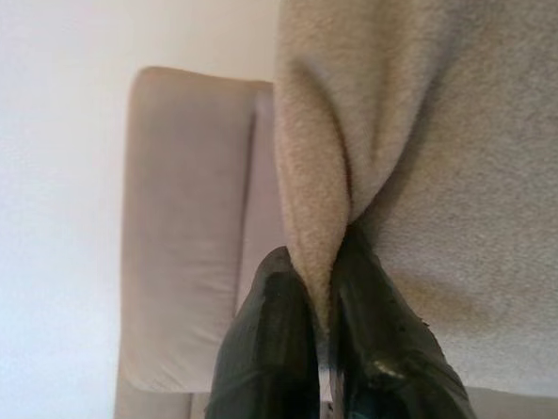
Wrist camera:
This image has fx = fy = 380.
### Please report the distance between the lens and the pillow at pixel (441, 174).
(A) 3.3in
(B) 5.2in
(A)

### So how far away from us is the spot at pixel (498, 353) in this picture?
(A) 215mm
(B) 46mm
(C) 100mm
(C)

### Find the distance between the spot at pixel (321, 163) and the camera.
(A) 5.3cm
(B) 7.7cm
(B)

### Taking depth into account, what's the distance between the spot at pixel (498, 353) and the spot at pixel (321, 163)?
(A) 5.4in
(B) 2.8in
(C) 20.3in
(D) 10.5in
(B)

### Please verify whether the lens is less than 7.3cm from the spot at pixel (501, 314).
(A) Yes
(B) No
(B)

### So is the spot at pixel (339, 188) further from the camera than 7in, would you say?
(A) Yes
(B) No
(B)

